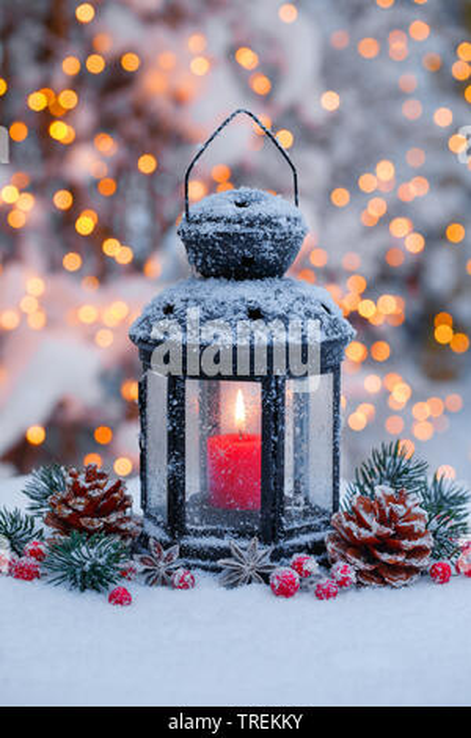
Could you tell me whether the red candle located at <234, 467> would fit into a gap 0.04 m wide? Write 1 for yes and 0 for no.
1
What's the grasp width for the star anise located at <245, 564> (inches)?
That'd be about 1.3 in.
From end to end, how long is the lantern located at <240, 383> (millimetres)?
243 mm end to end.
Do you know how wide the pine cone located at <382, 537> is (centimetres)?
Somewhere near 5.5 cm.
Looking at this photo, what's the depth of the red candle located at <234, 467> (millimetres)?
I'd estimate 737 mm.
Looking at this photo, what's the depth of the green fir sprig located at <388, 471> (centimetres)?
Close to 80.9 cm.
